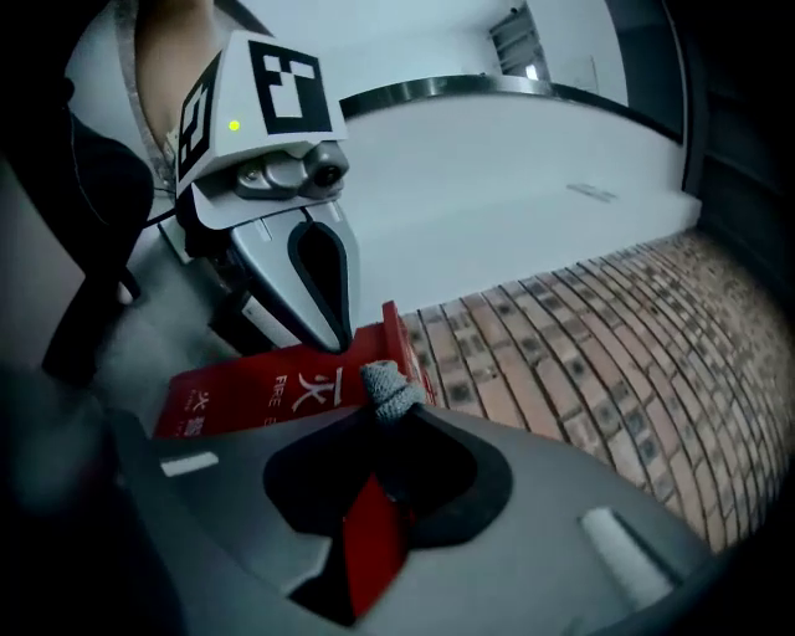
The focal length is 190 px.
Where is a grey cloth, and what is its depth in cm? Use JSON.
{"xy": [388, 388], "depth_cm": 10.5}
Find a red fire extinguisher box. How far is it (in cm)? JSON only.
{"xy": [291, 383], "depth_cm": 19.9}
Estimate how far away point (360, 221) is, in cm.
47.0
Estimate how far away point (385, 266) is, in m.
0.473
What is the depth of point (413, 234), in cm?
45.9
